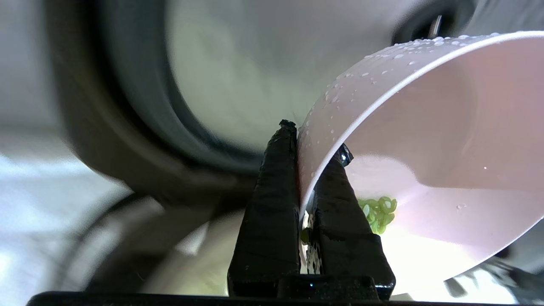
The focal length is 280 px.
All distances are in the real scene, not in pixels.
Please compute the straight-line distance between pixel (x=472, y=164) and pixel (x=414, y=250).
5.9 cm

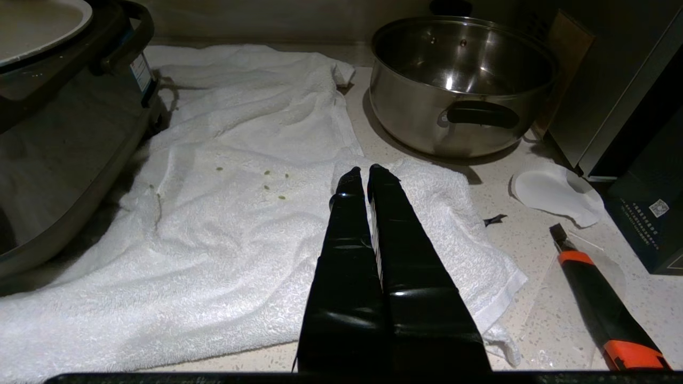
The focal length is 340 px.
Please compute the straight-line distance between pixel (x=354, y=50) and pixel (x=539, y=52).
32.2 cm

